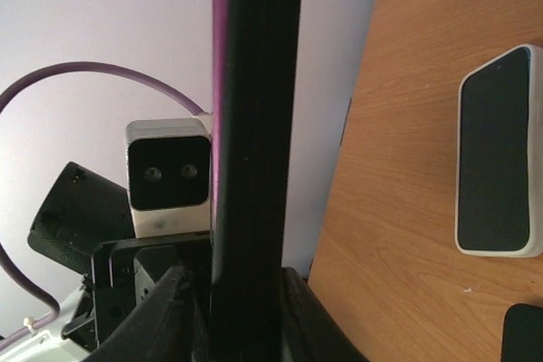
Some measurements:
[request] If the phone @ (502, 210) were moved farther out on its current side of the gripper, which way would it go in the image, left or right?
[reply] right
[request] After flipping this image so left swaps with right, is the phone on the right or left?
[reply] left
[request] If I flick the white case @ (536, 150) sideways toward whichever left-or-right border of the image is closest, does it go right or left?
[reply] right
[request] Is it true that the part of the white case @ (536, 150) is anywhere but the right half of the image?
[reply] no
